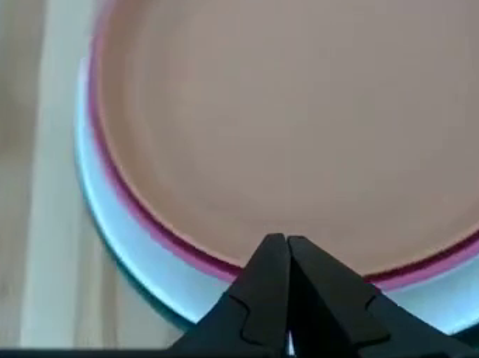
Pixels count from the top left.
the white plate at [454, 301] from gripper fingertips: 8 centimeters.
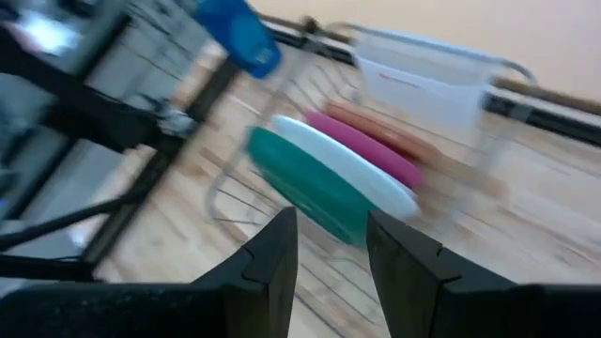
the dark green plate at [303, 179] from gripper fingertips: 20 centimeters.
